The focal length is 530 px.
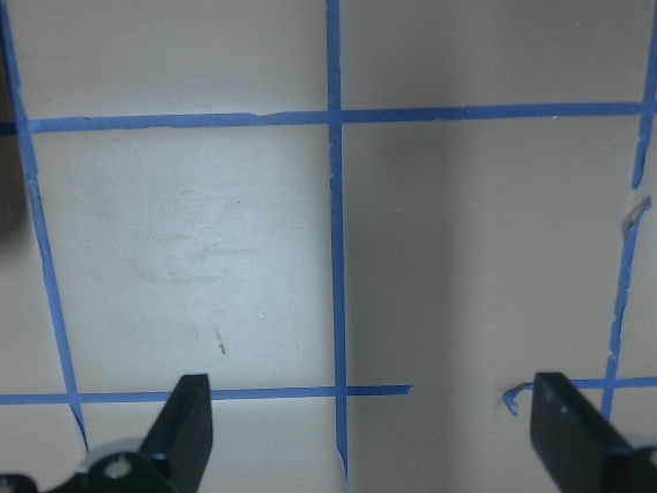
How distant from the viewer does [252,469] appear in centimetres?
48.8

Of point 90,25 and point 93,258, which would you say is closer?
point 90,25

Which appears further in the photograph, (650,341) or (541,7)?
(650,341)

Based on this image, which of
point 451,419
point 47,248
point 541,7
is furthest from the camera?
point 451,419

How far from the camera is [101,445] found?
1.577 feet

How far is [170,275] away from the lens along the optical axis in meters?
0.446

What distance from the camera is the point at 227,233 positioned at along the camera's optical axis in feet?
1.435

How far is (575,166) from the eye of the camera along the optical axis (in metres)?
0.424

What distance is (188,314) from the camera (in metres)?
0.454

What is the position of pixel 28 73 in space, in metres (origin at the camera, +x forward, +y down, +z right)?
(0.409, -0.133, -0.231)

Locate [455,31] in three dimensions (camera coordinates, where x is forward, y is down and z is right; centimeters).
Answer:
(40.3, -16.1, 9.5)

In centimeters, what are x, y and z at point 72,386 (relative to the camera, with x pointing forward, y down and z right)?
(46.9, 12.5, -22.8)

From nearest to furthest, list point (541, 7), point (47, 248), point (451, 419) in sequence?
point (541, 7) < point (47, 248) < point (451, 419)

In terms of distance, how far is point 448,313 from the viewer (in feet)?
1.482

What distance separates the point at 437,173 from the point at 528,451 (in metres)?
0.271

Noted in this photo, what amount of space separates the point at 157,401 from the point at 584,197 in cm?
40.3

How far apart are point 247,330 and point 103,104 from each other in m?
0.215

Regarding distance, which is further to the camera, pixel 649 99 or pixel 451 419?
pixel 451 419

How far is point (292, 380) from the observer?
467 mm

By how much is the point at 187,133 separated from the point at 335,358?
22.4cm

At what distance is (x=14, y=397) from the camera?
1.546 feet

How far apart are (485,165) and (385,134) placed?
0.273ft

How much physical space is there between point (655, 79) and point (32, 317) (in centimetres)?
54.0
